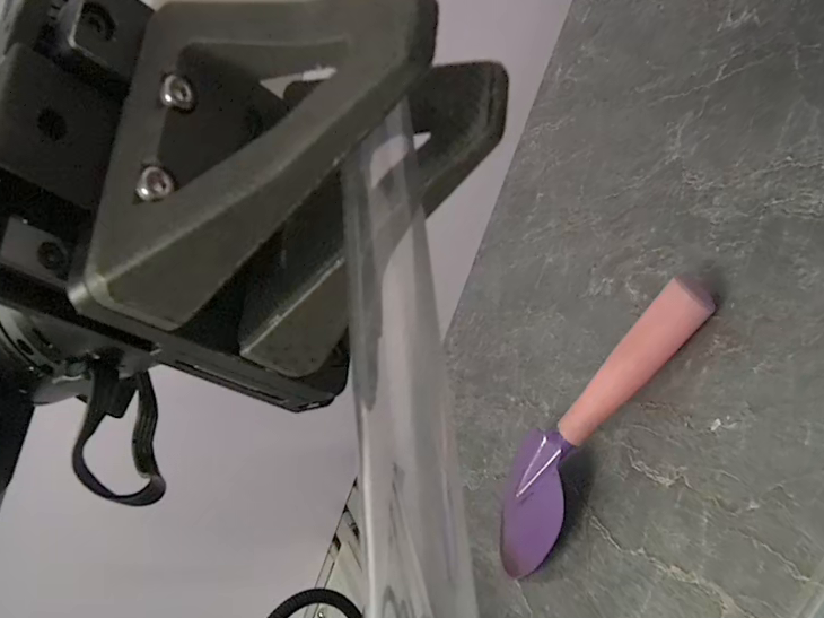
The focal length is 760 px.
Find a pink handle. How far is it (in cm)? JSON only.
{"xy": [681, 307], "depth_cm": 37.4}
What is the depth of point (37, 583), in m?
0.70
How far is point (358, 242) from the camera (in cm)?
12.2
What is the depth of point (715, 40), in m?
0.43
